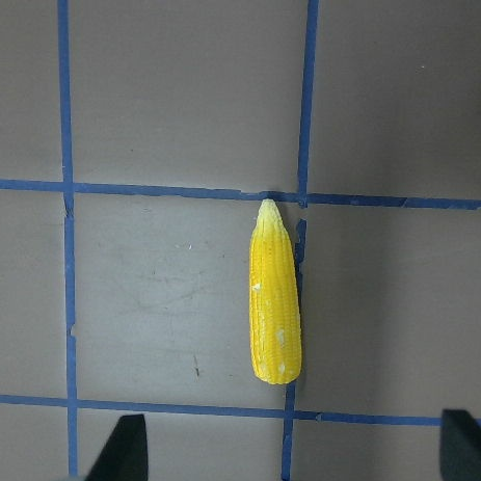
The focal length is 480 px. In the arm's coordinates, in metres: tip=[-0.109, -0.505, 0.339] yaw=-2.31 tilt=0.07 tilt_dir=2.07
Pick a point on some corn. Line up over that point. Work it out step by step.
Corn: pixel (276, 301)
Going straight down, the gripper lands at: (272, 258)
Error right in the picture ≈ 0.004 m
Error up in the picture ≈ -0.041 m
Picture right, in the arm's axes = (cos(yaw), sin(yaw)) = (cos(-2.31), sin(-2.31)) = (-0.674, -0.739)
Picture up, in the arm's axes = (-sin(yaw), cos(yaw)) = (0.739, -0.674)
Move = error right × picture right + error up × picture up = 0.004 × (-0.674, -0.739) + (-0.041) × (0.739, -0.674) = (-0.033, 0.025) m
Target = tip + move = (-0.109, -0.505) + (-0.033, 0.025) = (-0.142, -0.480) m
Length of the move = √((-0.033)² + 0.025²) = 0.041 m
Lined up already (within 0.02 m)? 0.041 ≥ 0.02, so no
